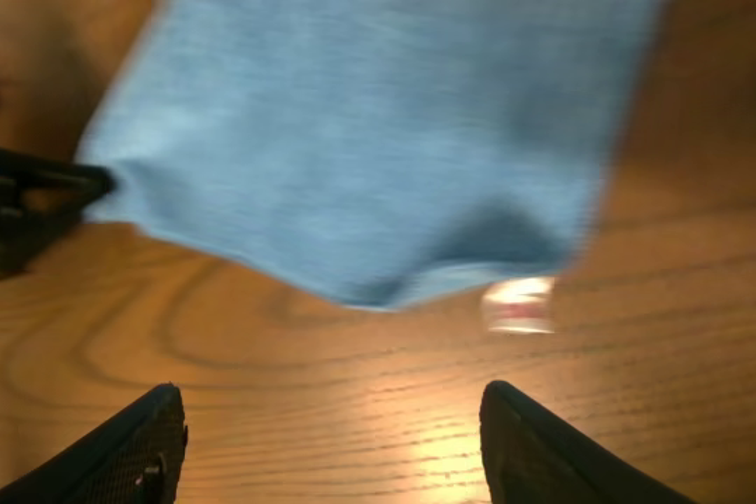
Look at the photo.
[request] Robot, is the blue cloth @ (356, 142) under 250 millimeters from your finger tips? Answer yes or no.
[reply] Yes.
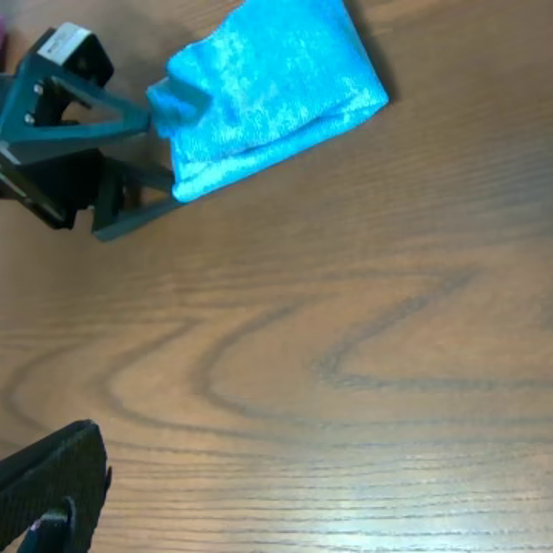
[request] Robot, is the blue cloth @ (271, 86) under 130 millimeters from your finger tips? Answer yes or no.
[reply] No.
